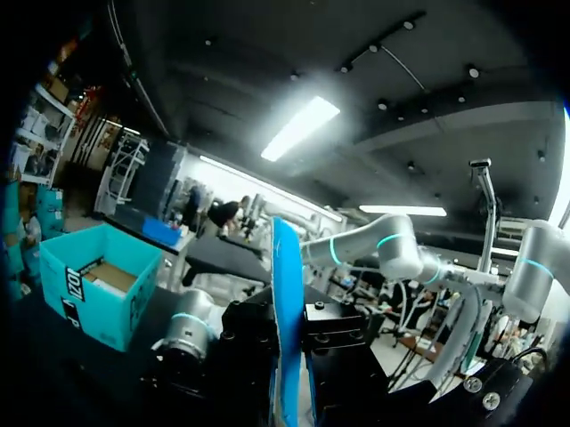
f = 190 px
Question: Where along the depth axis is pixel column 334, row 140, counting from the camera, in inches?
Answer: It's about 113.5 in away.

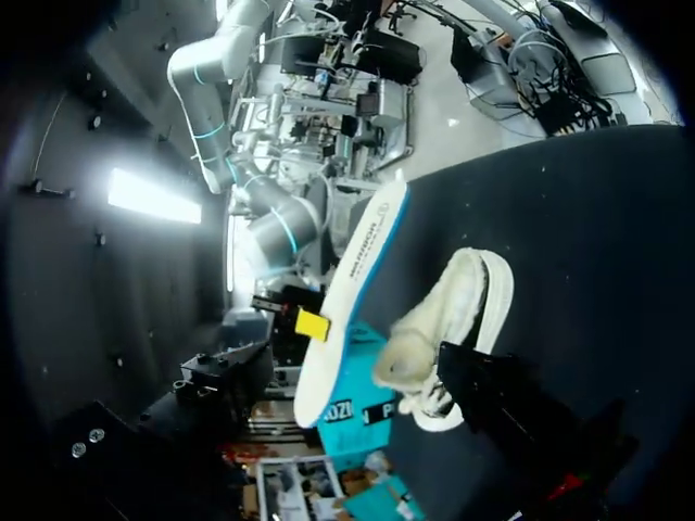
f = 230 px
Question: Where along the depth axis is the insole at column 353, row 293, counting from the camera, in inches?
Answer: It's about 7.2 in away.

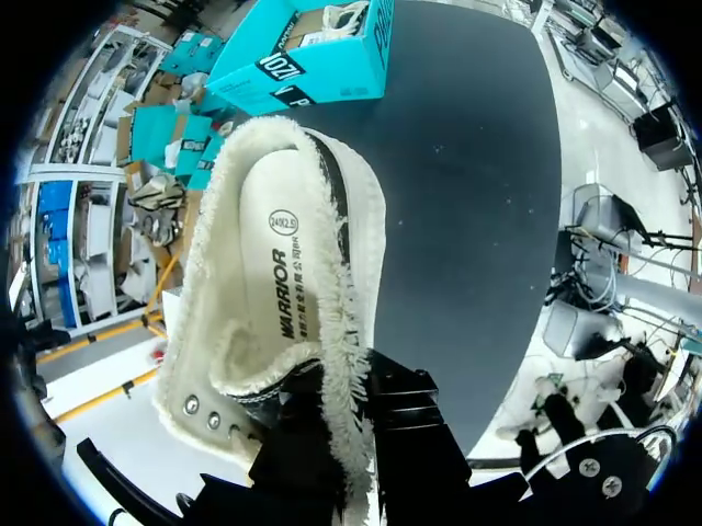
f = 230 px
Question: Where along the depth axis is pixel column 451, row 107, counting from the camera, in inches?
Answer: It's about 11.8 in away.

